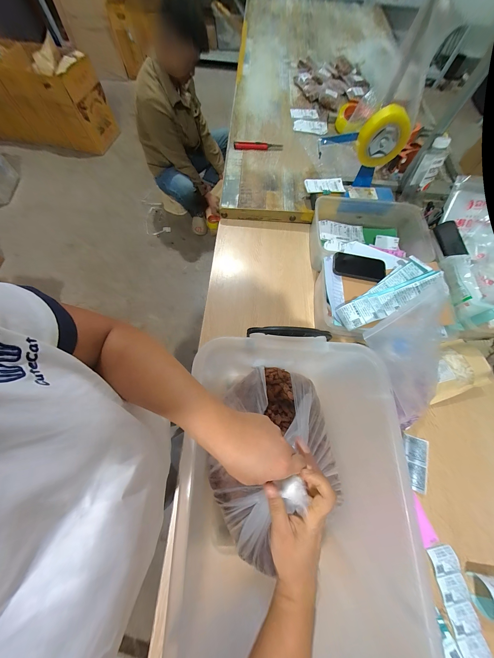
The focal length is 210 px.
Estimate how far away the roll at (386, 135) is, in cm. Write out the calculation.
Endpoints: (405, 109), (360, 164)
Actual size ~ 20.2 cm
Apparent size = sqrt((405 - 360)**2 + (164 - 109)**2) = 71 px
Depth = focal length * actual size / apparent size = 210 * 20.2 / 71 = 59.7 cm
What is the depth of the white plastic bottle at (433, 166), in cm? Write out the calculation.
Endpoints: (448, 135), (417, 188)
Actual size ~ 19.8 cm
Apparent size = sqrt((448 - 417)**2 + (188 - 135)**2) = 61 px
Depth = focal length * actual size / apparent size = 210 * 19.8 / 61 = 68.2 cm
